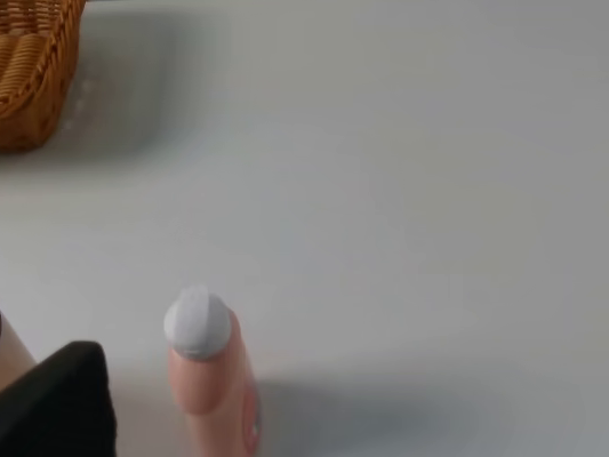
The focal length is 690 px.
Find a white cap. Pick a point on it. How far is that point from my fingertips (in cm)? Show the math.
Where the fingertips would meet: pixel (377, 364), depth ≈ 12.0 cm
White cap: pixel (198, 320), depth ≈ 30.2 cm
Forward = object depth - fingertip depth = 30.2 - 12.0 = 18.2 cm
Right of the fingertips ≈ -7.1 cm
Down from the fingertips ≈ 2.7 cm
Total distance = sqrt(forward^2 + right^2 + down^2) = sqrt(18.2^2 + (-7.1)^2 + 2.7^2) = 19.7 cm
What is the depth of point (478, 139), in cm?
52.1
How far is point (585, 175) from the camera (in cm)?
49.6
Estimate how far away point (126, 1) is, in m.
0.65
